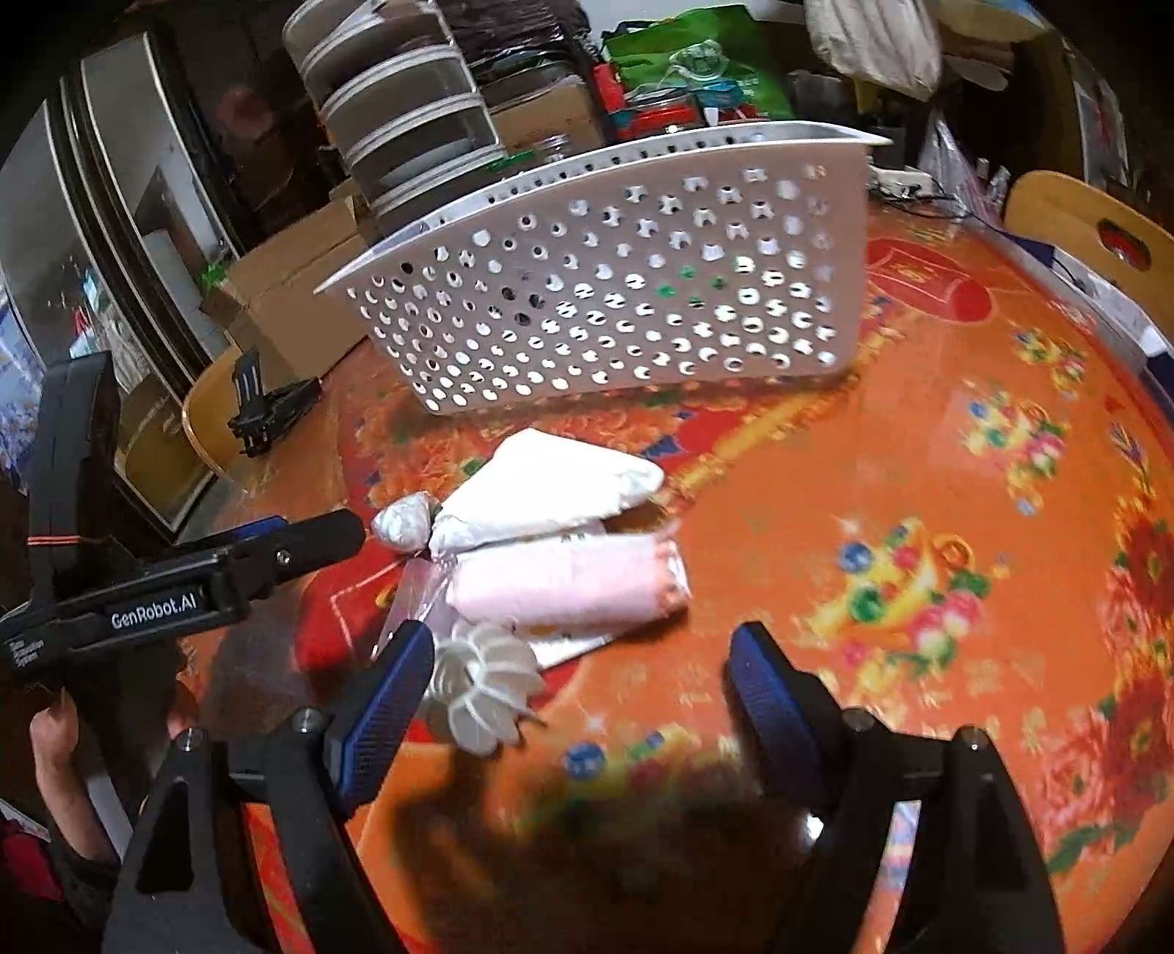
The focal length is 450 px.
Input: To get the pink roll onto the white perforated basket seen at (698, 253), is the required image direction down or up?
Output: up
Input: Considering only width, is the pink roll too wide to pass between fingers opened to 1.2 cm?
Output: yep
